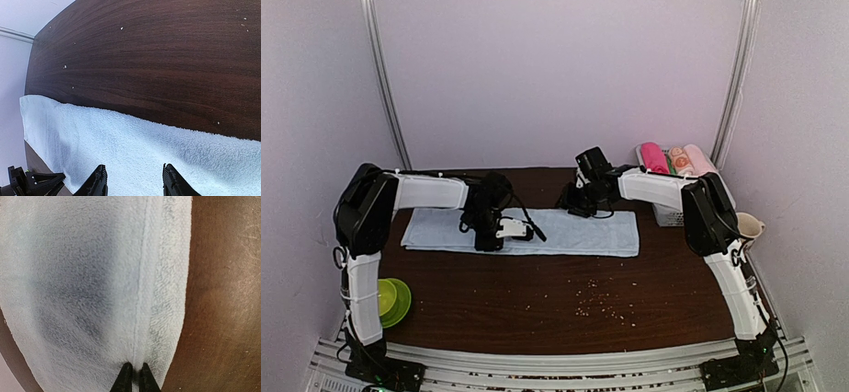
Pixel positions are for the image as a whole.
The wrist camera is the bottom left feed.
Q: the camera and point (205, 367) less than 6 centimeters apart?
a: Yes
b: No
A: b
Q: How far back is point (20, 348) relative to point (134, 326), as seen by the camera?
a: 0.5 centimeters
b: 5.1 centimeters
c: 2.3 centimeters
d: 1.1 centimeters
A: b
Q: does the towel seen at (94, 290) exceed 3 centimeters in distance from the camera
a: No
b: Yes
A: b
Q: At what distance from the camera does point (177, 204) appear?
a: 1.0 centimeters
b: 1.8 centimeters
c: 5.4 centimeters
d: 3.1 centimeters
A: c
